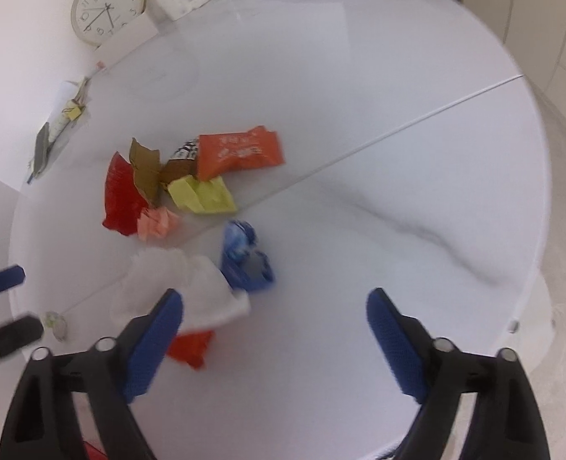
1. Find the distance between the white tissue at [190, 287] and the camera. Use centimetres. Format: JSON
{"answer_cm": 17}
2. Tell me the distance between the camera and the blue wrapper at [242, 257]. Use centimetres. Format: JSON
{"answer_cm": 18}
3. I need the depth offset of the surface at [216, 336] relative to the surface at [398, 415], please. Use centimetres. Format: JSON
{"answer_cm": 6}
